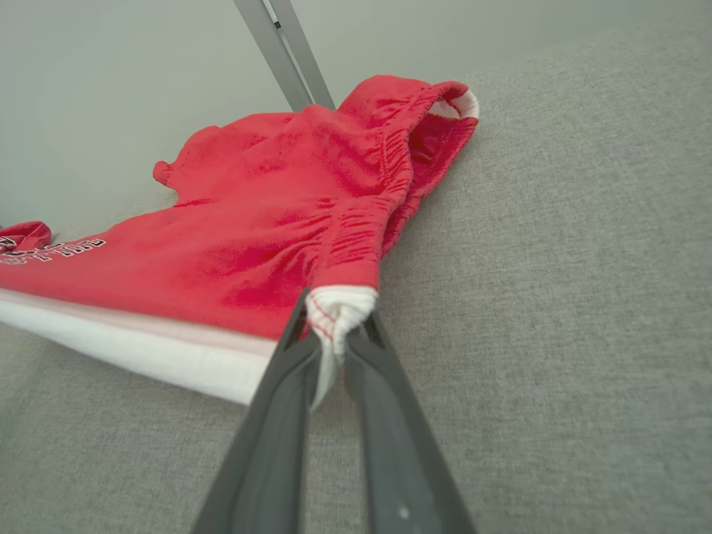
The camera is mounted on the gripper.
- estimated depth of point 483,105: 26.1 cm.
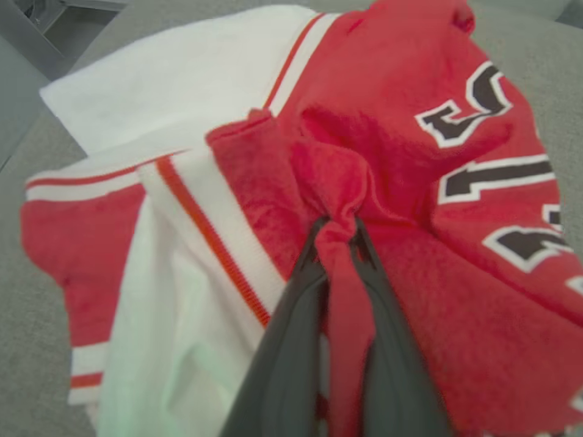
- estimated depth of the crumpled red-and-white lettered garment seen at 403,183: 10.0 cm.
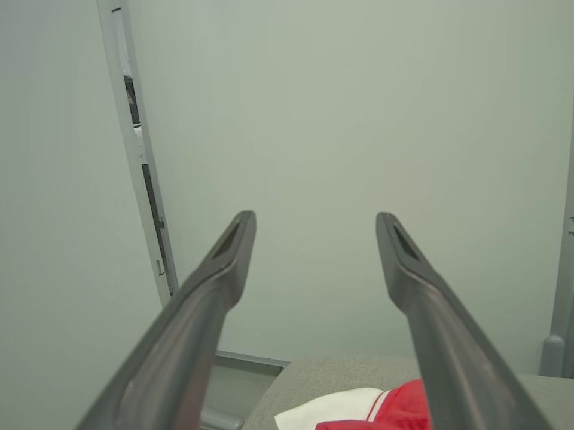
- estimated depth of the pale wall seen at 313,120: 64.9 cm.
